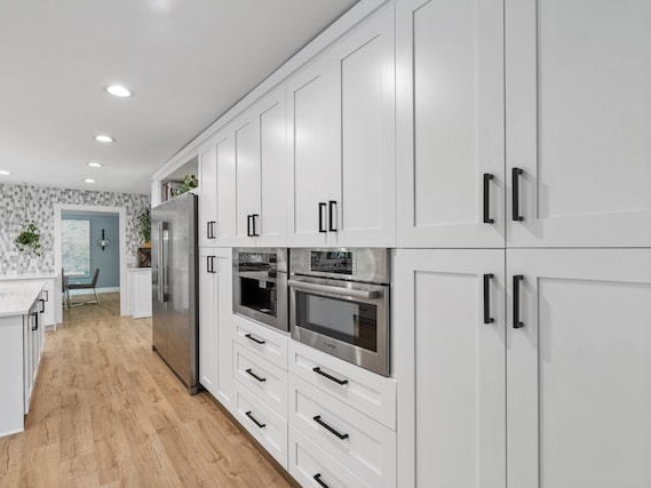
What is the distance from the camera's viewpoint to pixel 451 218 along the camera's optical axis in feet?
4.00

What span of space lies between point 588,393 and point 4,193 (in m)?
8.21

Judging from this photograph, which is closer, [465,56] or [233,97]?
[465,56]

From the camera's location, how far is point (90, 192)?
699 cm

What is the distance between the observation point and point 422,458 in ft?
4.34

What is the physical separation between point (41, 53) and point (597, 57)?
243 centimetres

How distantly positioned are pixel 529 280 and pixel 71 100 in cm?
296

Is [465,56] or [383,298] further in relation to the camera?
[383,298]

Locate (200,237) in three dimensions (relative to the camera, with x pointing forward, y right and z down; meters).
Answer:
(3.28, -1.13, -0.06)

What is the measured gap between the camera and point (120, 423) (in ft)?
8.94

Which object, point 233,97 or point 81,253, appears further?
point 81,253

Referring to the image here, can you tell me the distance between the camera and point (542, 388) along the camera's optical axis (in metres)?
1.01

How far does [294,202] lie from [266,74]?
852 mm

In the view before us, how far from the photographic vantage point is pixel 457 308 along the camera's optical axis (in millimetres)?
1210

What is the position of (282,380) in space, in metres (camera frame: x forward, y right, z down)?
(2.11, -0.25, 0.78)

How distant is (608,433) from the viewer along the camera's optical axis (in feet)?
2.93

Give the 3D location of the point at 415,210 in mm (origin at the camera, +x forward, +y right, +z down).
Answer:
(1330, 323, -119)

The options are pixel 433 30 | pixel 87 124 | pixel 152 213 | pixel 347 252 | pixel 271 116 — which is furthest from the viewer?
pixel 152 213

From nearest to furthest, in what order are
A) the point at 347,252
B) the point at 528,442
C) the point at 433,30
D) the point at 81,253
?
the point at 528,442
the point at 433,30
the point at 347,252
the point at 81,253

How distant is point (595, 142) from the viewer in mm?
904

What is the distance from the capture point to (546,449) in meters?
1.00

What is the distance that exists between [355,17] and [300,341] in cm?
156

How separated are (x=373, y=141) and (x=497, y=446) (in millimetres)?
1129
